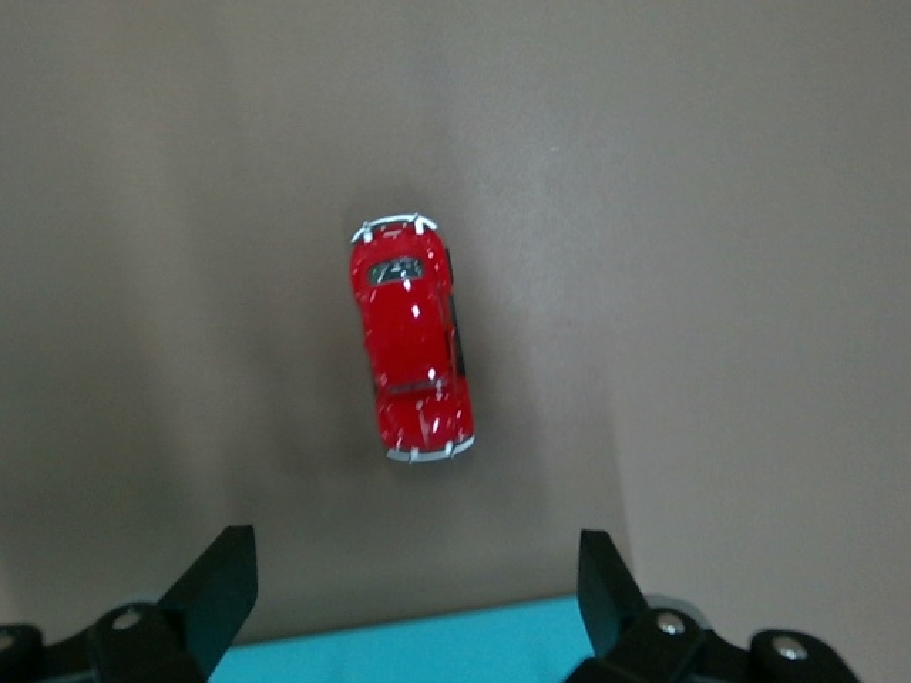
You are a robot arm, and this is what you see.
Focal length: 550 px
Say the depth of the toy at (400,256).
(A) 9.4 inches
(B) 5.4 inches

A

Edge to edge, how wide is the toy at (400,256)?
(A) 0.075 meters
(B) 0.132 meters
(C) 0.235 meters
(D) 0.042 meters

D

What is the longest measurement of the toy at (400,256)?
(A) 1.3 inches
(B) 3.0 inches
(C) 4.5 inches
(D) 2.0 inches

C

